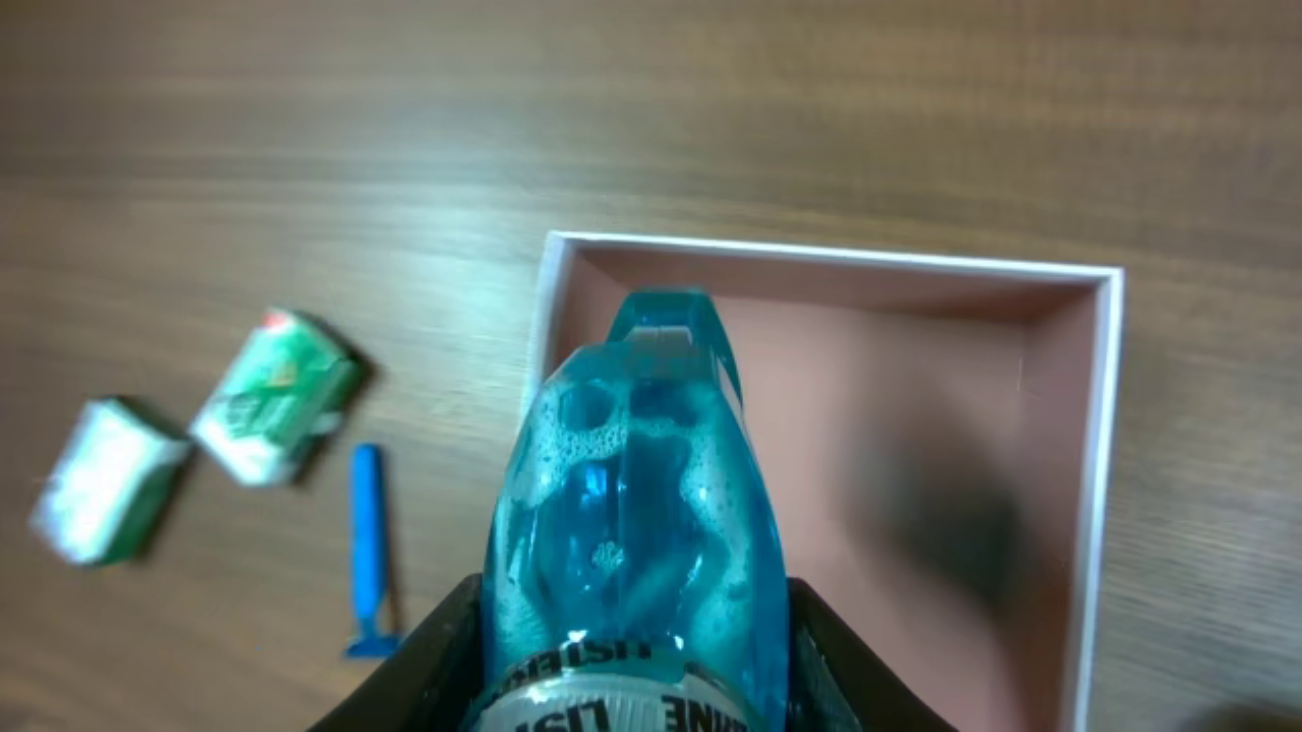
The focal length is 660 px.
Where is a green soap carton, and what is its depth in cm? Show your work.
Pixel: (291, 379)
Endpoints: (228, 467), (327, 336)
Size in the image = √((327 − 228)² + (467 − 336)²) = 164 px
True size ≈ 9.1 cm
Depth = focal length × true size / size in the image = 660 × 9.1 / 164 = 36.6 cm
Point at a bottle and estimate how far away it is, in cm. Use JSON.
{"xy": [635, 576], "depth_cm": 7.2}
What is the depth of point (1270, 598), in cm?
26.0
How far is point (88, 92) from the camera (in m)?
0.458
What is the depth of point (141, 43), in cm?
45.1
